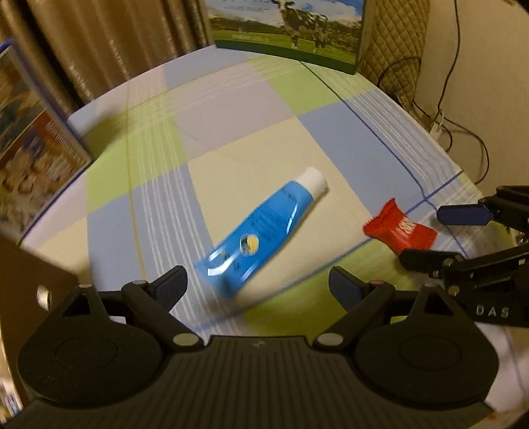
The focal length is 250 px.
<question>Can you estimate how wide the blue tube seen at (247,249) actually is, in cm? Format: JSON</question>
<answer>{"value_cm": 4}</answer>
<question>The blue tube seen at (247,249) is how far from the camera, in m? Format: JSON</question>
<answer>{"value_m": 0.21}</answer>
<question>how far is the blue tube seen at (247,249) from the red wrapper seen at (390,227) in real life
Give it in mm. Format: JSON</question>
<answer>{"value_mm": 130}</answer>
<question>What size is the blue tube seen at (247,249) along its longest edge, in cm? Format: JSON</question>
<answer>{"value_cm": 14}</answer>
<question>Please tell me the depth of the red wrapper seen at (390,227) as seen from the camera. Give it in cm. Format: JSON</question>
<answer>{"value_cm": 20}</answer>
